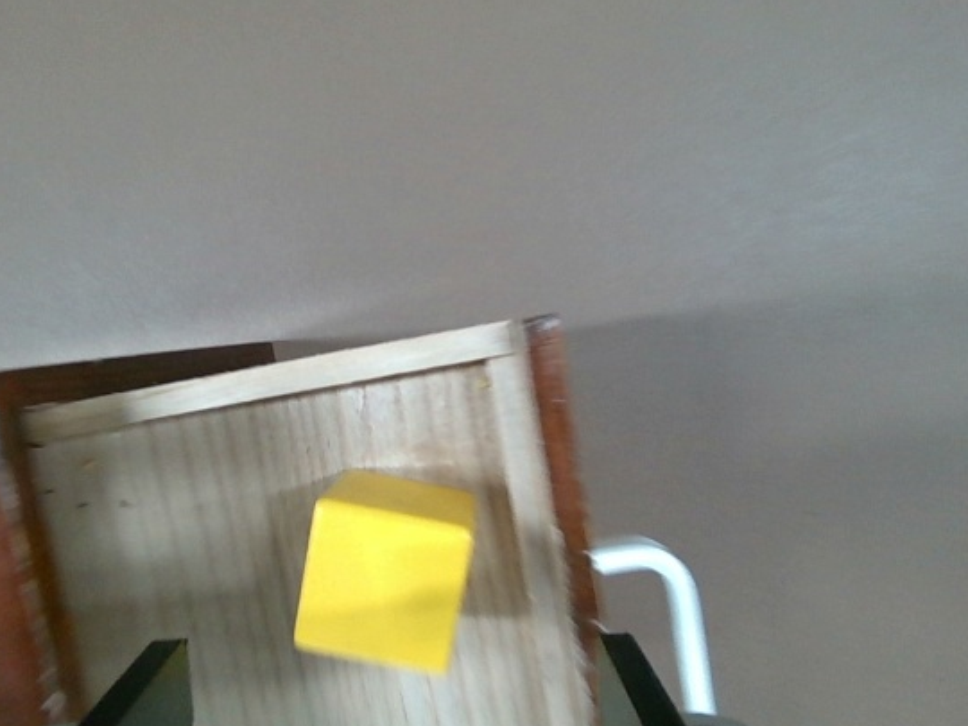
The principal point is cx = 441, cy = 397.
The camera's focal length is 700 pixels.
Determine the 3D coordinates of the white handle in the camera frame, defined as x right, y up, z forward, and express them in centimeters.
[6.3, -5.1, 22.3]

